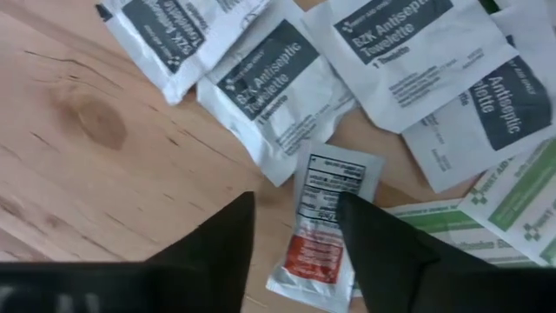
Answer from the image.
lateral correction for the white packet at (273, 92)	left
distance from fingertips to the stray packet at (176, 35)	7.4 cm
